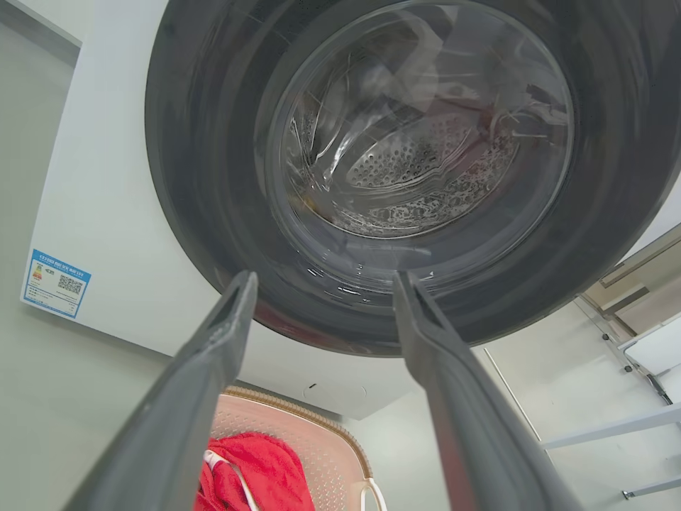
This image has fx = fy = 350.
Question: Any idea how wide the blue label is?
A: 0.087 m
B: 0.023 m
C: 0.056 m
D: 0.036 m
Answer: A

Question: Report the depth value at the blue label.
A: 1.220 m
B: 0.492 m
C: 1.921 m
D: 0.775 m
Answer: B

